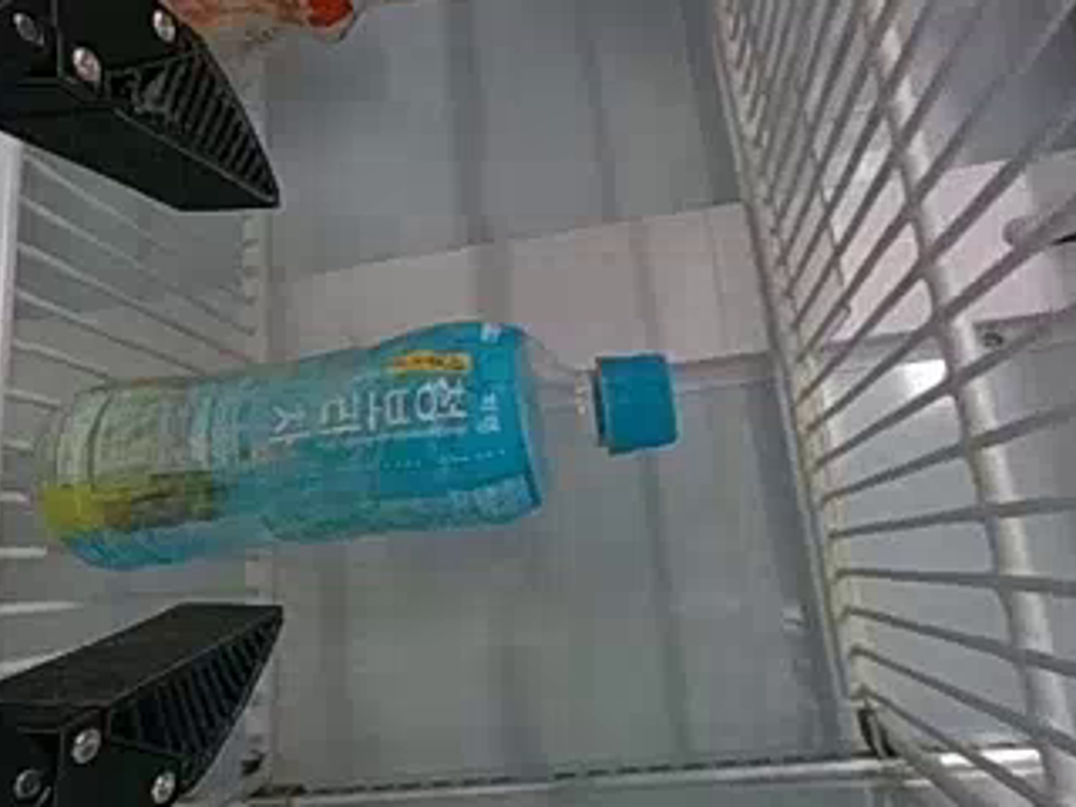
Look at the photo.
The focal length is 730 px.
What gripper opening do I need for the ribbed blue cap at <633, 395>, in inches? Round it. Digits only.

1

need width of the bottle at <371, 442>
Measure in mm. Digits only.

59

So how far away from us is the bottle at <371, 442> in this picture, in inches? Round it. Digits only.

9

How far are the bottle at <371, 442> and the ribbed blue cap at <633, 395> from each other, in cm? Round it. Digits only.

8

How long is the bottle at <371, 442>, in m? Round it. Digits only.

0.20

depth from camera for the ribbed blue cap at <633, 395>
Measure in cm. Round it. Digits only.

23

